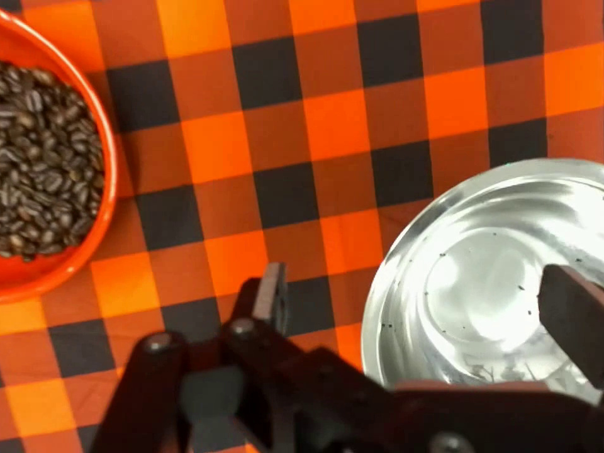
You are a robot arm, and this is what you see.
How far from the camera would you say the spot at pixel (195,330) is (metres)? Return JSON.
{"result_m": 0.34}
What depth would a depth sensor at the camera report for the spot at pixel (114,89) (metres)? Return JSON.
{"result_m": 0.30}
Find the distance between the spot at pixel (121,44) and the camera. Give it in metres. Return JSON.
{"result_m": 0.29}
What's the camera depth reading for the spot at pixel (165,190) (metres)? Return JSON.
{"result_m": 0.31}
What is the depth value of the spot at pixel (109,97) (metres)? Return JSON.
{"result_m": 0.30}
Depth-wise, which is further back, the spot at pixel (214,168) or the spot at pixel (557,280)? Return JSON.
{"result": "spot at pixel (214,168)"}
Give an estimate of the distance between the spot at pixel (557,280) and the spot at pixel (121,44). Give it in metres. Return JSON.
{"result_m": 0.28}
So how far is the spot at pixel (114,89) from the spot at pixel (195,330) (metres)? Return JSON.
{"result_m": 0.17}
